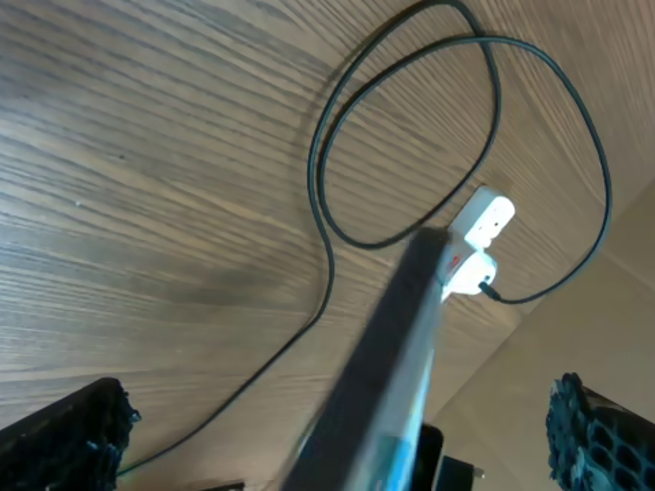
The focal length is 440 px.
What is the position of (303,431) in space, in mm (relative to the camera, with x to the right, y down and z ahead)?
(-32, 250, 596)

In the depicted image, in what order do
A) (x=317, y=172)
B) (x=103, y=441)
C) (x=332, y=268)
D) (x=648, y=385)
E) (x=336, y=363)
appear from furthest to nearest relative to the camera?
(x=648, y=385) > (x=336, y=363) > (x=332, y=268) > (x=317, y=172) > (x=103, y=441)

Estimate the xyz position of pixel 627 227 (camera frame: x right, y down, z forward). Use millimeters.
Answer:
(492, -30, 703)

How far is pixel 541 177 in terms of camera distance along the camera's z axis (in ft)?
1.695

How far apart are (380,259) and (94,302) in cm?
25.5

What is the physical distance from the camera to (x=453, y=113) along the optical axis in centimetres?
37.4

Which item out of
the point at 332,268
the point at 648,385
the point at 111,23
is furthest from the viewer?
the point at 648,385

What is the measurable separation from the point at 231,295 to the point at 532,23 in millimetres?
335

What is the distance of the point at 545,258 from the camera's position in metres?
0.672

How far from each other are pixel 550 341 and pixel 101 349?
697 millimetres

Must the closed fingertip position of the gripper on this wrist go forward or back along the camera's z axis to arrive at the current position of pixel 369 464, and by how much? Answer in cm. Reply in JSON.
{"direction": "back", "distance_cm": 3.9}

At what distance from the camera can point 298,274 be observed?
0.398 metres

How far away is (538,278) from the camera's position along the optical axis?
0.710m

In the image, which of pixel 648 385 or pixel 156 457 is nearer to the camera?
pixel 156 457

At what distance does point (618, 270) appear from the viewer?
2.292 ft

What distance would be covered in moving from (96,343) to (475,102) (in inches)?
14.17

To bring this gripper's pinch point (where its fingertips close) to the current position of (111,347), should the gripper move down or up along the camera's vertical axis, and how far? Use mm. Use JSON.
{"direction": "down", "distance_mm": 43}

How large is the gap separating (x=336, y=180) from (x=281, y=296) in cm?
12.0

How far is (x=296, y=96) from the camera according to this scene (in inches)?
11.39

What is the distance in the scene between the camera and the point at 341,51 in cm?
28.6

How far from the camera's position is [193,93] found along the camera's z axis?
25.5cm

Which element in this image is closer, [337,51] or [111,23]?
[111,23]

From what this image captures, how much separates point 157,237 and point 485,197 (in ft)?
1.044

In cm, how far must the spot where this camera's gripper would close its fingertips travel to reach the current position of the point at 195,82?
21.6

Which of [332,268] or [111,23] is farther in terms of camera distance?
[332,268]

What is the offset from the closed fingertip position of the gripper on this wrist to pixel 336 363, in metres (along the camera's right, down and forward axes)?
(0.008, 0.108, 0.438)

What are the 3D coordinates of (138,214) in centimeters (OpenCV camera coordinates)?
(-11.9, -1.9, 28.4)
